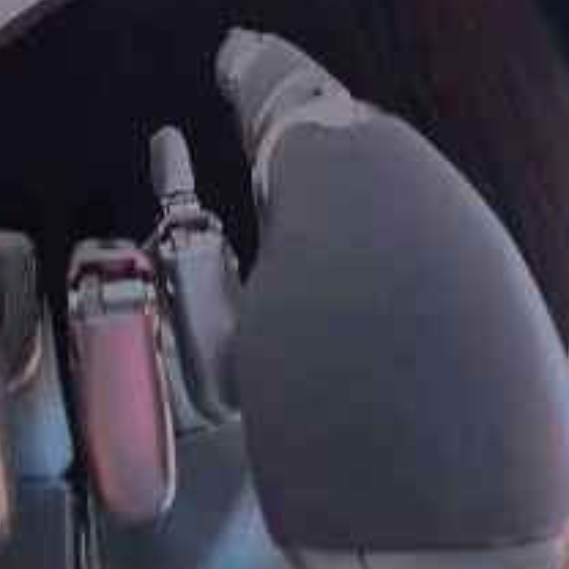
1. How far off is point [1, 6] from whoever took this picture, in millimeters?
Around 147 mm
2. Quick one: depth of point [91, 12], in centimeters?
Around 21.4 cm
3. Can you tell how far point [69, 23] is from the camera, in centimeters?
Around 20.5 cm
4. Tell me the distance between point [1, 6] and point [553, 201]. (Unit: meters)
Around 2.070 m
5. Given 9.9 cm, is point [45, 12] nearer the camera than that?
No
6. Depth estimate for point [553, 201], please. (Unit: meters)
Around 1.542 m
